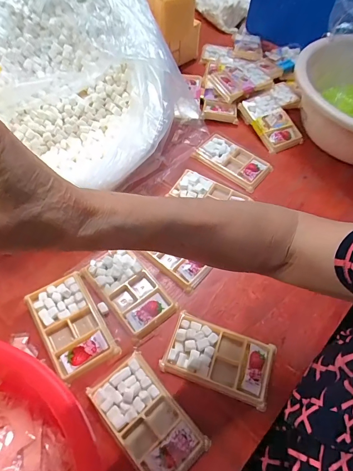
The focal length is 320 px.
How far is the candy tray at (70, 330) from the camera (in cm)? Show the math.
Endpoints: (48, 284), (92, 367)
Physical span ≈ 12.5 cm
Span in pixels = √((92 − 48)² + (367 − 284)²) = 94 px
Distance from the camera = focal length × physical span / span in pixels = 320 × 12.5 / 94 = 42.6 cm
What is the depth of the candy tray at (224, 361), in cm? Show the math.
Endpoints: (170, 340), (269, 380)
Physical span ≈ 13.6 cm
Span in pixels = √((269 − 170)² + (380 − 340)²) = 107 px
Distance from the camera = focal length × physical span / span in pixels = 320 × 13.6 / 107 = 40.7 cm
